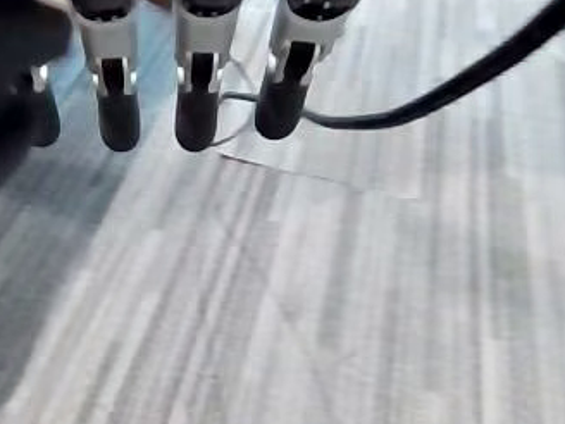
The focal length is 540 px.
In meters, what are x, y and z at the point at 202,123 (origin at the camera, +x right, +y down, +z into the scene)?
(-0.027, -0.030, 0.182)

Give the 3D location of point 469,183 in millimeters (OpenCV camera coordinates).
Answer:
(249, -36, 804)

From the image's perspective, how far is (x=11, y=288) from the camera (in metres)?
0.563

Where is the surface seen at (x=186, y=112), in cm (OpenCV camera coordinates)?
(-3.2, -3.3, 17.9)

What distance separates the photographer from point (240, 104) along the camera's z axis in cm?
85.3

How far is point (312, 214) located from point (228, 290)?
16.7cm

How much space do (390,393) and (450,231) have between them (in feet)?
0.833

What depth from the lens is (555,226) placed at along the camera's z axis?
30.52 inches

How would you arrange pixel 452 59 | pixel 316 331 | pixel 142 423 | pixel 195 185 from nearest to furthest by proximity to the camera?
pixel 142 423 < pixel 316 331 < pixel 195 185 < pixel 452 59

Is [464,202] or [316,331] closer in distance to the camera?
[316,331]

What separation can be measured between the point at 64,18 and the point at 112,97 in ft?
0.336

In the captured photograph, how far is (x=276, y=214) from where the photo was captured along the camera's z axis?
707 millimetres

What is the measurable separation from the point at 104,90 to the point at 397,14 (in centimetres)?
97.4

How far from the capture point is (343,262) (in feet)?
2.204

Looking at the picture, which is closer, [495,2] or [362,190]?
[362,190]

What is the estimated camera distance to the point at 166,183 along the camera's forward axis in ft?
2.341

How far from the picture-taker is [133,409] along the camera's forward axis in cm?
49.9

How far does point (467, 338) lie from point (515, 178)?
294mm

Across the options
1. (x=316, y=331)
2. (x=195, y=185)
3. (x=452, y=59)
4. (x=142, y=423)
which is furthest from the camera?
(x=452, y=59)

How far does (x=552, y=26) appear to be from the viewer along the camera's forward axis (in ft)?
0.657

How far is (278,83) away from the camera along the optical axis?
157mm

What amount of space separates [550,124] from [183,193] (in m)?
0.580

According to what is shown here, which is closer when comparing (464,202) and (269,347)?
(269,347)
